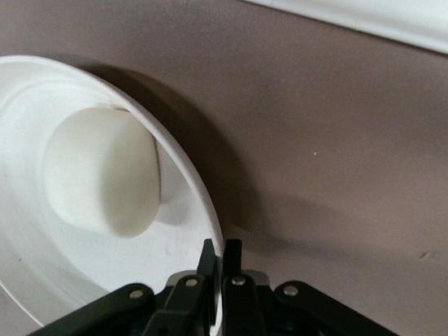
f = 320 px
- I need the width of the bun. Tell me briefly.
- 0.053 meters, roughly.
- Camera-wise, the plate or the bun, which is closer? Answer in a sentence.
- The bun is nearer the lens.
